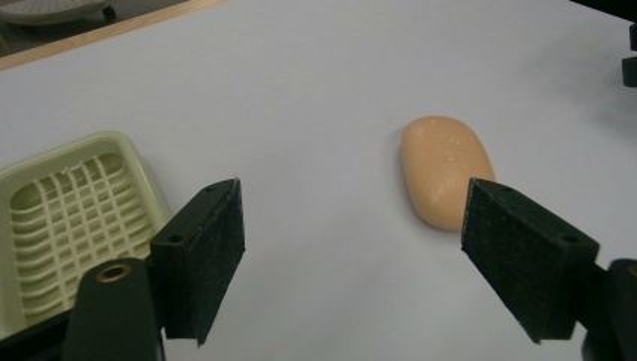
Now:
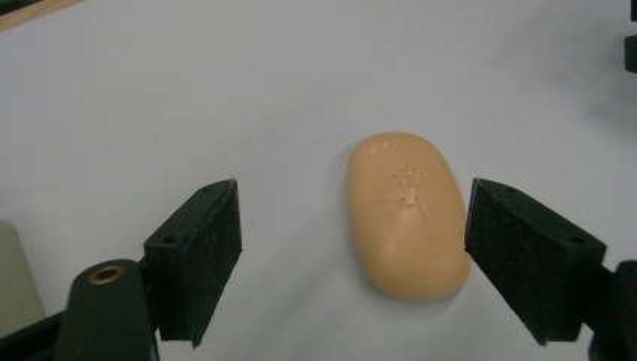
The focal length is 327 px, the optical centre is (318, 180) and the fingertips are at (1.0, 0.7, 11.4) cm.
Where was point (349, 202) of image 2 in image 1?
[403, 162]
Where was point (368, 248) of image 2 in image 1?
[421, 190]
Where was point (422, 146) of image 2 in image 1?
[461, 125]
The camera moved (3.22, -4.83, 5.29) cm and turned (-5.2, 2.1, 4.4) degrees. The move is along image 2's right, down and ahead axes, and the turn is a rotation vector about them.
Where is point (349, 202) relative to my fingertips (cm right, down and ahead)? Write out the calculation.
In image 1: (403, 162)
Lens distortion: small
Corrected for the turn = (403, 162) rotated by (5.2, -2.1, -4.4) degrees = (388, 126)
Parallax in y = 126 − 202 = -76 px
Pixels from centre = 126 − 180 = -54 px
Depth = (focal length × move down − pixels from centre × move ahead) / parallax = (327 × (-4.83) − (-54) × 5.29) / (-76) = (-1579.41 − (-285.66)) / (-76) = -1293.75 / (-76) = 17.0 cm
Right of the camera = (x − centre x) × depth / focal length = (349 − 318) × 17.0 / 327 = 1.6 cm
Down from the camera = (y − centre y) × depth / focal length = (202 − 180) × 17.0 / 327 = 1.1 cm
From the fingertips = (right, down, depth) − fingertips = (1.6, 1.1, 17.0) − (1.0, 0.7, 11.4) = (0.6, 0.4, 5.6) cm
Would closing now pinch that exact spot? no
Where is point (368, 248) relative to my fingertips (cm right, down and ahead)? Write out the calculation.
In image 1: (421, 190)
Lens distortion: small
Corrected for the turn = (421, 190) rotated by (5.2, -2.1, -4.4) degrees = (408, 153)
Parallax in y = 153 − 248 = -95 px
Pixels from centre = 153 − 180 = -27 px
Depth = (focal length × move down − pixels from centre × move ahead) / parallax = (327 × (-4.83) − (-27) × 5.29) / (-95) = (-1579.41 − (-142.83)) / (-95) = -1436.58 / (-95) = 15.1 cm
Right of the camera = (x − centre x) × depth / focal length = (368 − 318) × 15.1 / 327 = 2.3 cm
Down from the camera = (y − centre y) × depth / focal length = (248 − 180) × 15.1 / 327 = 3.1 cm
From the fingertips = (right, down, depth) − fingertips = (2.3, 3.1, 15.1) − (1.0, 0.7, 11.4) = (1.3, 2.4, 3.7) cm
Would closing now pinch that exact spot? no
